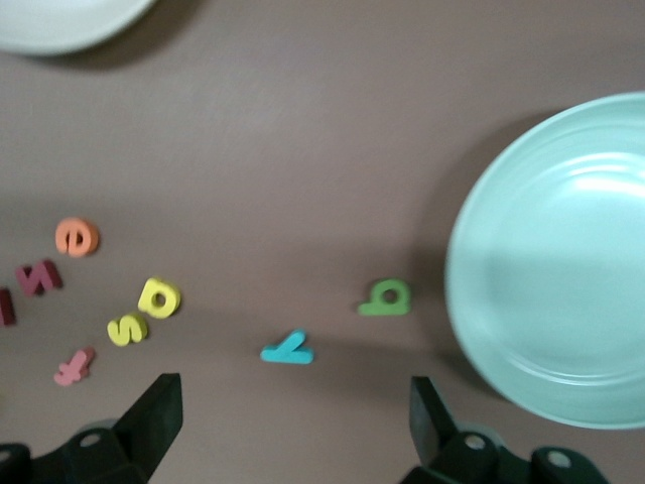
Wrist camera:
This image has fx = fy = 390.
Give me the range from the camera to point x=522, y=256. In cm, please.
From where the picture was taken, point x=522, y=256 is about 24.8 centimetres away.
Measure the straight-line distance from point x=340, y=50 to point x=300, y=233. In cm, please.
Point x=300, y=233 lies at a distance from point x=340, y=50 of about 11.8 centimetres.
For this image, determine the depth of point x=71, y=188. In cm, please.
The z-distance from the camera to point x=71, y=188 is 26.8 centimetres.
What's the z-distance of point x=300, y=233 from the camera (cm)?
The camera is separated from point x=300, y=233 by 26.1 centimetres.
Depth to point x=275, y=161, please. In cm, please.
The z-distance from the camera to point x=275, y=161 is 25.5 centimetres.
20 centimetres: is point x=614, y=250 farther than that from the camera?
Yes
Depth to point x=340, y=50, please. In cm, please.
The distance from the camera to point x=340, y=50 comes out to 24.1 centimetres.
